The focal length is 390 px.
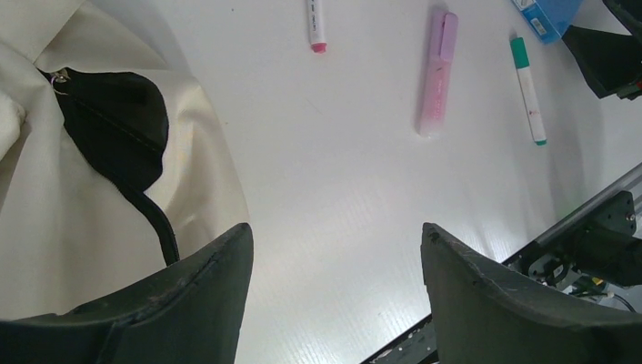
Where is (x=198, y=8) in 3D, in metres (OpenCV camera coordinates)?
(-0.090, -0.128, 0.293)

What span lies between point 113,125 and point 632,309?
69.4 centimetres

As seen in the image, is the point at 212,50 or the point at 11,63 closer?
the point at 11,63

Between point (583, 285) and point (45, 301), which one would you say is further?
point (583, 285)

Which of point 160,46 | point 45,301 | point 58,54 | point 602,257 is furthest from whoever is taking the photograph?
point 602,257

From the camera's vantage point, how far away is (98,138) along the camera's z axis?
25.4 centimetres

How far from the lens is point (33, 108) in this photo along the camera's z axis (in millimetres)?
221

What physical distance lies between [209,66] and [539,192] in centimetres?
39.1

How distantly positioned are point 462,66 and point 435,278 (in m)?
0.32

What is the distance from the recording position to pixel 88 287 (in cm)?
21.9

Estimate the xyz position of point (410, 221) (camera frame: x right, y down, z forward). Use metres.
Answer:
(0.092, 0.040, 0.396)

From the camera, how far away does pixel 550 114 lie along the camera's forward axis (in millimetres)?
437

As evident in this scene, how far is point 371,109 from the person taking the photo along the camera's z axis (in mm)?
358

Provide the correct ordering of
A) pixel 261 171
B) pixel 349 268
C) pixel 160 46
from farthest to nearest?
1. pixel 349 268
2. pixel 261 171
3. pixel 160 46

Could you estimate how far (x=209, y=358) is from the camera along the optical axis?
10.0cm

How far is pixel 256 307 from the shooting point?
354mm

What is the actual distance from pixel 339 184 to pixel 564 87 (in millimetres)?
297

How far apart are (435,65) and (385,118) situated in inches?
2.69

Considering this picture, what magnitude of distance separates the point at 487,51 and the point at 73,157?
372mm

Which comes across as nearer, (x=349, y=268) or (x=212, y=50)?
(x=212, y=50)

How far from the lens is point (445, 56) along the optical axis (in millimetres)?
358

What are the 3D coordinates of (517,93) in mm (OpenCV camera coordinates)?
(215, -97, 415)

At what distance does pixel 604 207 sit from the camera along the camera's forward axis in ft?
1.60
